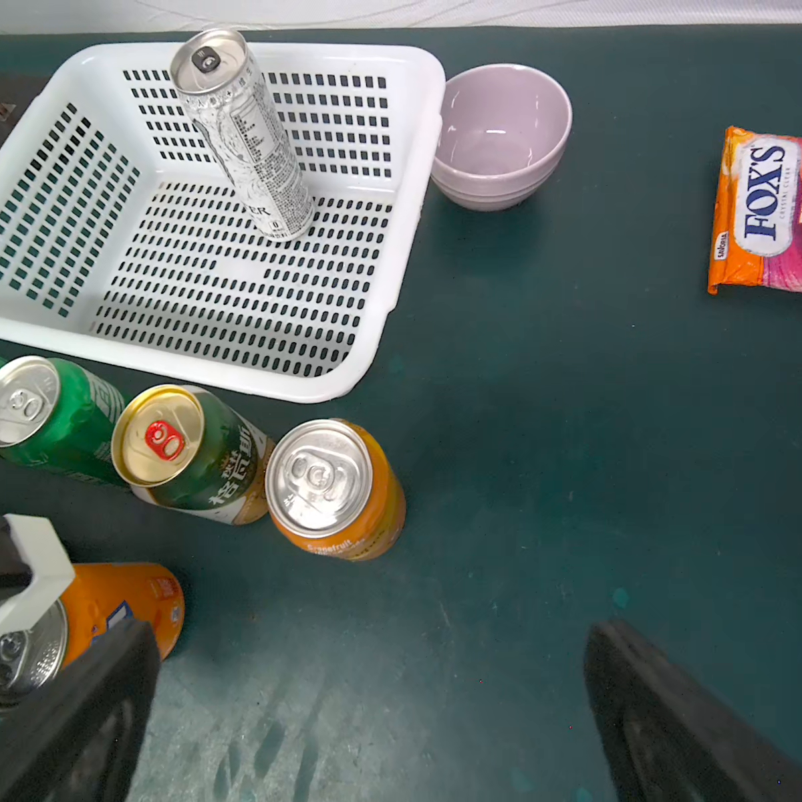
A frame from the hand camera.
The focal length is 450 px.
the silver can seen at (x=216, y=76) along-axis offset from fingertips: 28cm
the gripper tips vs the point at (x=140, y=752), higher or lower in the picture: higher
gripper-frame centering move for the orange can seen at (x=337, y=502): 1cm to the left / 5cm down
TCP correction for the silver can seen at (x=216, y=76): 10cm to the left / 13cm up
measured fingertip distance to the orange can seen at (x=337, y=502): 12cm
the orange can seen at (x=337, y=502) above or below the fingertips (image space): above
